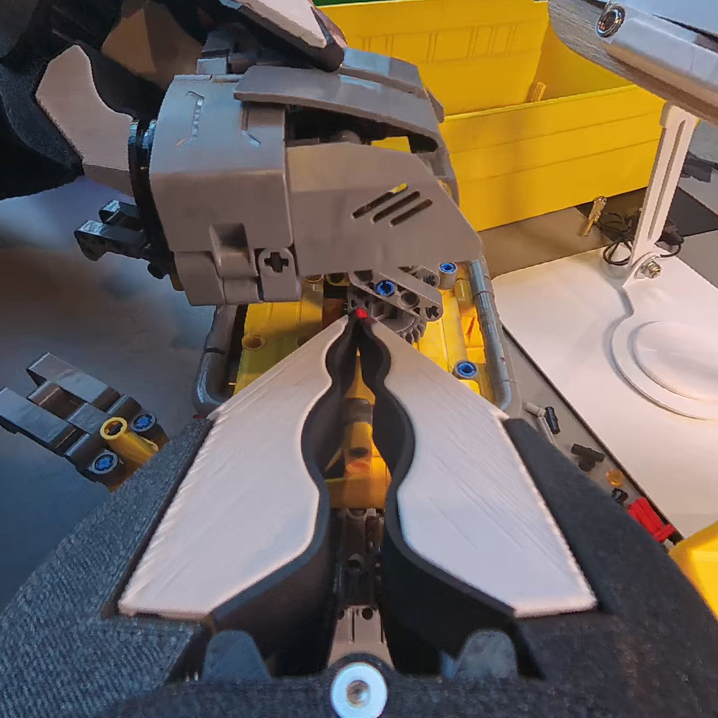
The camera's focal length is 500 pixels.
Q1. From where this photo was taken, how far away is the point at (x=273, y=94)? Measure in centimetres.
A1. 10.9 centimetres.

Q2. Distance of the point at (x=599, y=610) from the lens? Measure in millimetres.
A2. The camera is 63 millimetres from the point at (x=599, y=610).

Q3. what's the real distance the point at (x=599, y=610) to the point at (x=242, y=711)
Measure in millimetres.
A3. I'd say 45 millimetres.

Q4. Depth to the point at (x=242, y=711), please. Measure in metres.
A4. About 0.049 metres.

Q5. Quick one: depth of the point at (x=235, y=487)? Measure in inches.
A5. Its depth is about 3.2 inches.

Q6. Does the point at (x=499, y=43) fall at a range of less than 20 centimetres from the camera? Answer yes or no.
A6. No

